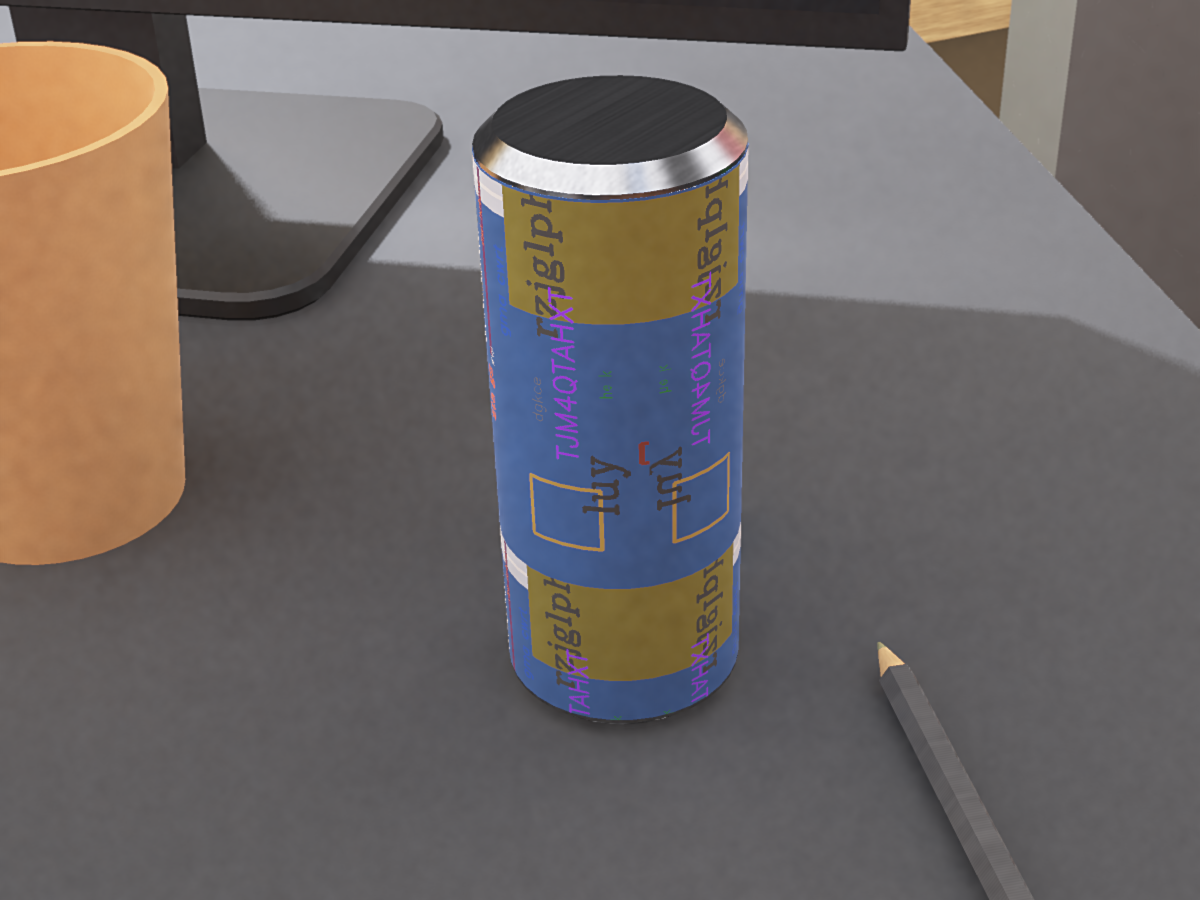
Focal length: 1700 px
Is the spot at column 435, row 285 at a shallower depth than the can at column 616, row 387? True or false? false
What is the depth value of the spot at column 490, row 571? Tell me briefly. The spot at column 490, row 571 sits 429 mm from the camera.
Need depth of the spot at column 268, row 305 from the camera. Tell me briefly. The camera is separated from the spot at column 268, row 305 by 540 mm.
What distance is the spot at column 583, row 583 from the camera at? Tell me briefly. The spot at column 583, row 583 lies at roughly 355 mm from the camera.
